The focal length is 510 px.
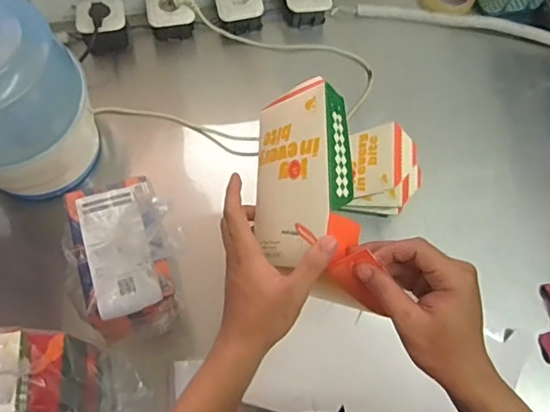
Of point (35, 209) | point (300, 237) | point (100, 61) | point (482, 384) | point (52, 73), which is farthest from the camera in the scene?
point (100, 61)

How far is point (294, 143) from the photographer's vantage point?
1.471 feet

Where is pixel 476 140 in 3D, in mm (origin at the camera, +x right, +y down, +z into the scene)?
(353, -114, 907)

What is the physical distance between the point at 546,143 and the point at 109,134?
0.752m

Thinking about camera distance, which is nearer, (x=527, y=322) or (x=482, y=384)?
(x=482, y=384)

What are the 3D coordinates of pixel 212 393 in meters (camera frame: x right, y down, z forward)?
(-0.051, 0.151, 0.403)

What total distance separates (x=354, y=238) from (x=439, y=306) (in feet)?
0.290

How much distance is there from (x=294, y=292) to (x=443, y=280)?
0.112m

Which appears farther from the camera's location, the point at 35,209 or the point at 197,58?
the point at 197,58

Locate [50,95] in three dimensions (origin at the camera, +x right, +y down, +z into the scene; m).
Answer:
(-0.293, -0.143, 0.655)

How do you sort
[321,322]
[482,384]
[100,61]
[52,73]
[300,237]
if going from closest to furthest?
[482,384] < [300,237] < [52,73] < [321,322] < [100,61]

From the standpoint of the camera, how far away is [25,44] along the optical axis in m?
0.609

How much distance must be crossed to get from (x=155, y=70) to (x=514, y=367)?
2.576 feet

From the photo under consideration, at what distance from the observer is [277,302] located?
0.403 meters

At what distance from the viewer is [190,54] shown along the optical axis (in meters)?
0.969

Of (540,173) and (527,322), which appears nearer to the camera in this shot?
(527,322)

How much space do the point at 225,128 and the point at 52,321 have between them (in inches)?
21.72

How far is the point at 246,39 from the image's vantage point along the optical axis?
0.941m

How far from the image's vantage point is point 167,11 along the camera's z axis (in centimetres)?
88.1

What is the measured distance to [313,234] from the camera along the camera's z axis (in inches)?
16.88

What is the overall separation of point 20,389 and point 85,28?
58.6 cm

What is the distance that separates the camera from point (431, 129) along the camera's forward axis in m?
0.943

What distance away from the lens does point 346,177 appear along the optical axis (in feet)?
1.417
